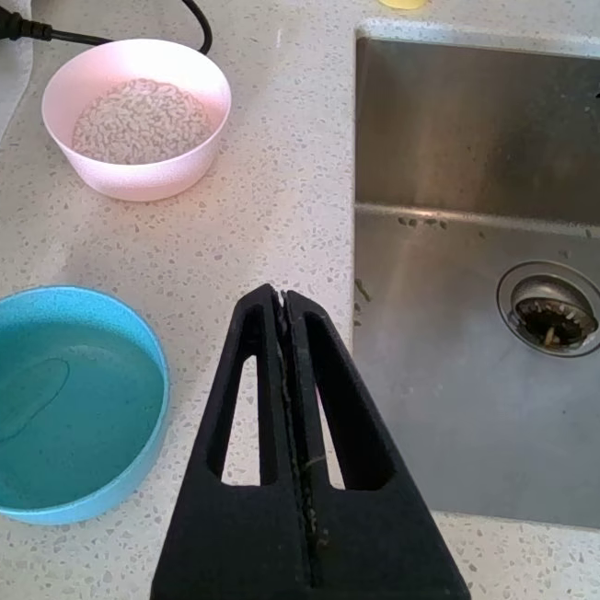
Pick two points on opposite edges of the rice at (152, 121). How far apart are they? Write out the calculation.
True span ≈ 9.8 cm
Endpoints: (76, 121), (209, 121)
Span in pixels = 209 - 76 = 133 px
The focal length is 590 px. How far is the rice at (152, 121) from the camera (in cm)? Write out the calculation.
Depth = focal length · true span / span in pixels = 590 · 9.8 / 133 = 43.5 cm
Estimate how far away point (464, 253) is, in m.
0.54
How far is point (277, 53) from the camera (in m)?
0.49
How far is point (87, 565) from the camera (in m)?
0.29
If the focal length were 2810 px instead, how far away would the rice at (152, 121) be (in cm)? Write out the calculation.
Depth = focal length · true span / span in pixels = 2810 · 9.8 / 133 = 207.1 cm
